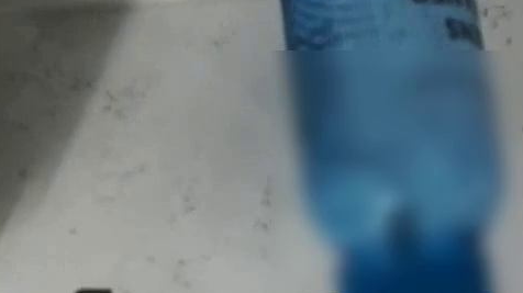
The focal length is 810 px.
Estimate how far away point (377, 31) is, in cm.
12.5
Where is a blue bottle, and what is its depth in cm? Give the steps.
Location: (392, 94)
Opposite edges: (305, 172), (496, 147)
Span in pixels = sqrt((496 - 305)^2 + (172 - 147)^2) = 193 px
Real span ≈ 3.0 cm
Distance from the camera = focal length * real span / span in pixels = 810 * 3.0 / 193 = 12.6 cm
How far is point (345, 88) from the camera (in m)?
0.126
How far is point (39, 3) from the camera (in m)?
0.224
